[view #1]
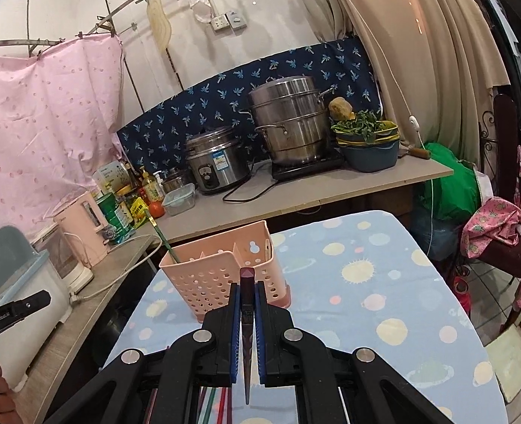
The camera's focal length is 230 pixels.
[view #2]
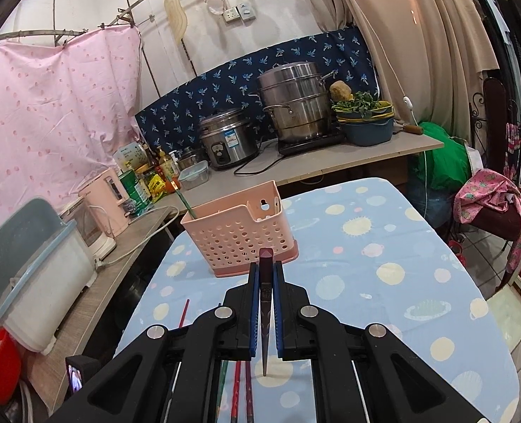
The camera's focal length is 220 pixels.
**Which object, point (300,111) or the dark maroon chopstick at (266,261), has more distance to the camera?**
point (300,111)

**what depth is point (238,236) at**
approx. 15.3 inches

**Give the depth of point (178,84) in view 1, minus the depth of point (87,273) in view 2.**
26.2 inches

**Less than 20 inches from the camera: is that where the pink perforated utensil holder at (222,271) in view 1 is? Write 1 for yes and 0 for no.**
1

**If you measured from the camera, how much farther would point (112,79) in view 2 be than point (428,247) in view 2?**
approx. 22.7 inches

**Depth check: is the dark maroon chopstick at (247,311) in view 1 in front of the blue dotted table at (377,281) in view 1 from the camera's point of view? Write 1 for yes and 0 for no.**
1

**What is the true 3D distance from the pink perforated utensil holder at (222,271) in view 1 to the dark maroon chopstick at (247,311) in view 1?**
approx. 9.5 inches

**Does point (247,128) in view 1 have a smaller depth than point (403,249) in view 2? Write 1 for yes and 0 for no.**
0

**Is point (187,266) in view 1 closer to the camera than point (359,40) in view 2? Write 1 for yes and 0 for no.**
1

